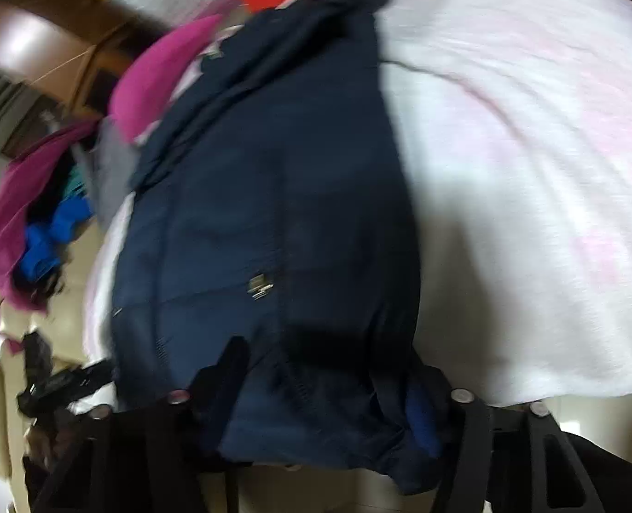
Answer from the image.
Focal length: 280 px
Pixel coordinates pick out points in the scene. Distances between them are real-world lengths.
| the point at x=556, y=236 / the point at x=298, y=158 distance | 12.8 centimeters |
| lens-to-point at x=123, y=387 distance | 27.4 centimeters |
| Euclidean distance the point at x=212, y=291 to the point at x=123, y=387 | 26.2 centimeters |
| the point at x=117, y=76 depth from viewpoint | 71.7 centimeters |
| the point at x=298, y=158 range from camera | 14.7 centimeters |
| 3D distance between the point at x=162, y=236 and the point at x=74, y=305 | 67.6 centimeters |
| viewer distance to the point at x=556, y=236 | 7.2 centimeters |
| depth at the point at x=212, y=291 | 16.2 centimeters |
